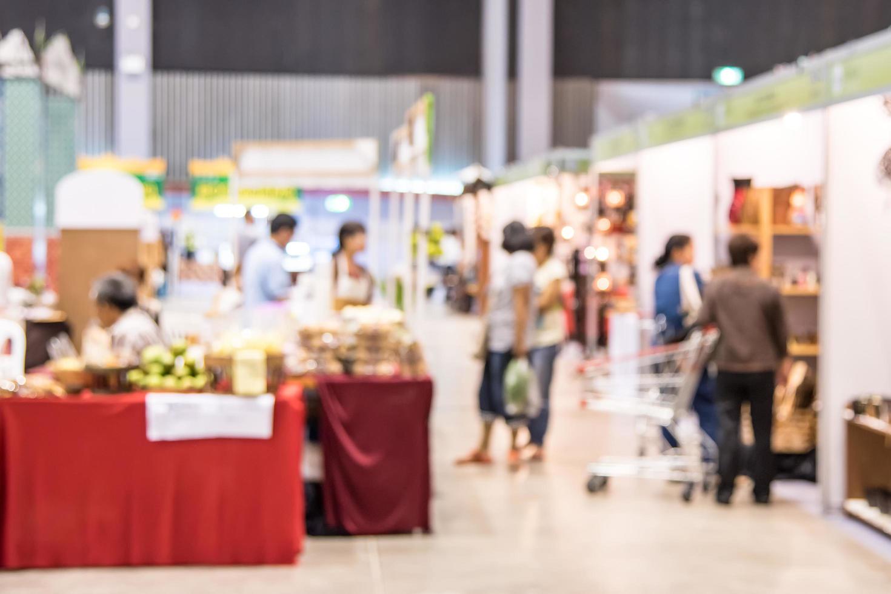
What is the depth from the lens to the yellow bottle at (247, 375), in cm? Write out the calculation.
Edges: (249, 348), (249, 396)
Physical span across the view: about 19.7 cm
Span in the image = 396 - 348 = 48 px
Focal length: about 2100 px
Depth = focal length * physical span / span in the image = 2100 * 19.7 / 48 = 861.9 cm
